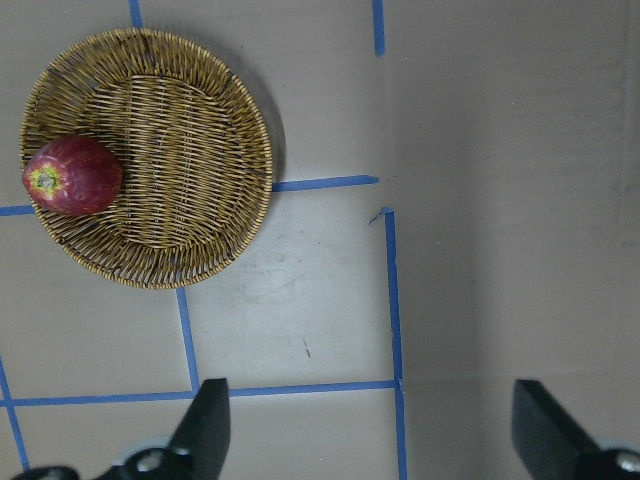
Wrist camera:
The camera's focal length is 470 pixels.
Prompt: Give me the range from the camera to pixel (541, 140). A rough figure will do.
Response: Approximately 468 mm.

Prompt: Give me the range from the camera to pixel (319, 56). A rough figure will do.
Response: Approximately 456 mm.

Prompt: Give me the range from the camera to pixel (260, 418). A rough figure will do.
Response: Approximately 555 mm.

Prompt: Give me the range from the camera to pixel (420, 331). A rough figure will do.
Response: Approximately 521 mm.

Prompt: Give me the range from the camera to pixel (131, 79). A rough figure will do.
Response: Approximately 459 mm.

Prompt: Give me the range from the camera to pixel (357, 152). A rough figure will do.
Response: Approximately 478 mm.

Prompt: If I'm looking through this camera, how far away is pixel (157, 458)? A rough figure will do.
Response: Approximately 104 mm.

